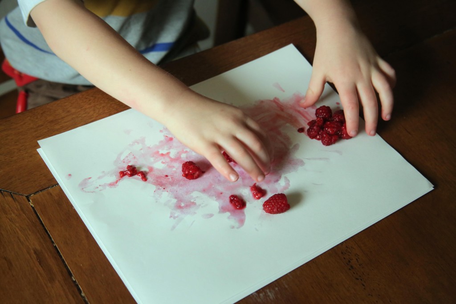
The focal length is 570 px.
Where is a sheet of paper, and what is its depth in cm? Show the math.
Position in the image: (200, 212)
Edge pixels: (77, 209), (413, 168)
Size in pixels = sqrt((413 - 77)^2 + (209 - 168)^2) = 338 px
Physical size: about 29.0 cm
Distance from the camera = focal length * physical size / size in pixels = 570 * 29.0 / 338 = 48.9 cm
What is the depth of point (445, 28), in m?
0.614
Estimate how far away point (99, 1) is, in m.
0.641
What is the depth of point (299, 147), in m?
0.519
